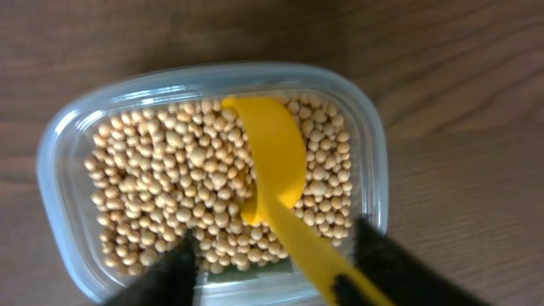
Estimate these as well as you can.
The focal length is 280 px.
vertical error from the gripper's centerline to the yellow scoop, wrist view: Up 0.9in
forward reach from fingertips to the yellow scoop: 1.6in
